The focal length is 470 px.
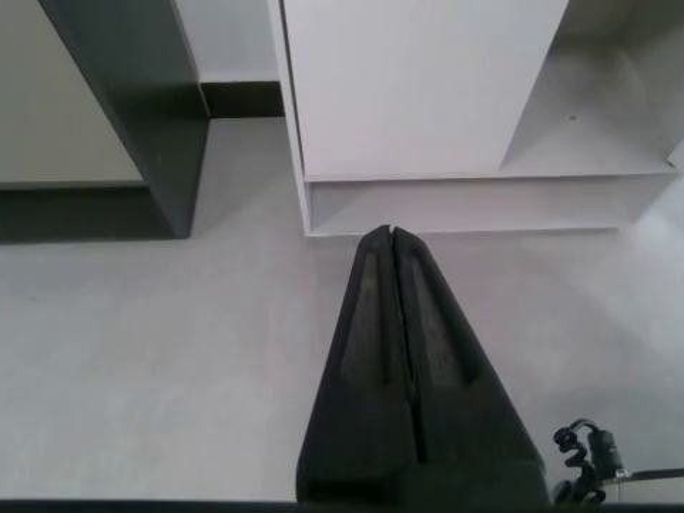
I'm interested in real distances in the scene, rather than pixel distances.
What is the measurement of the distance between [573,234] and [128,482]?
63.2 cm

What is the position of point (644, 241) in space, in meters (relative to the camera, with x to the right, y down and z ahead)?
(0.423, -0.021, 0.637)

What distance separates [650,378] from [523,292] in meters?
0.177

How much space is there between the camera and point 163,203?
0.568m

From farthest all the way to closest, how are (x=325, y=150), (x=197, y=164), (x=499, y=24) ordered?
(x=197, y=164)
(x=325, y=150)
(x=499, y=24)

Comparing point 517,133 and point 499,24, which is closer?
point 499,24

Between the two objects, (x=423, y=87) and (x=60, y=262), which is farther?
(x=60, y=262)

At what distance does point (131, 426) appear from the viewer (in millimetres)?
524

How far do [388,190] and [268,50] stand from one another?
10.62 inches

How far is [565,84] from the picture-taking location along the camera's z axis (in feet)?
1.960

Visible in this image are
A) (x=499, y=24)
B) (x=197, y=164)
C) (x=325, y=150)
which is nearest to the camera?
(x=499, y=24)

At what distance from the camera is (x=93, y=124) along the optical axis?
46.2 cm

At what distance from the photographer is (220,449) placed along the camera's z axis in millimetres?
511

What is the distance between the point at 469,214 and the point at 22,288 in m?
0.599

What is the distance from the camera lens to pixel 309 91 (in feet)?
1.422

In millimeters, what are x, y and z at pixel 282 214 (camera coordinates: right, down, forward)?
(-83, -59, 667)

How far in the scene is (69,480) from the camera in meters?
0.497

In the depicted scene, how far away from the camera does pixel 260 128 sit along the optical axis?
29.64 inches

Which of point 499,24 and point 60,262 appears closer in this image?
point 499,24

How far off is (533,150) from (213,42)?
1.514 feet

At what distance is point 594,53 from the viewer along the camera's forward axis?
61.9 centimetres

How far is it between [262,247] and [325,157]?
187mm

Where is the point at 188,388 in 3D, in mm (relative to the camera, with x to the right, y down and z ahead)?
(-178, 154, 546)
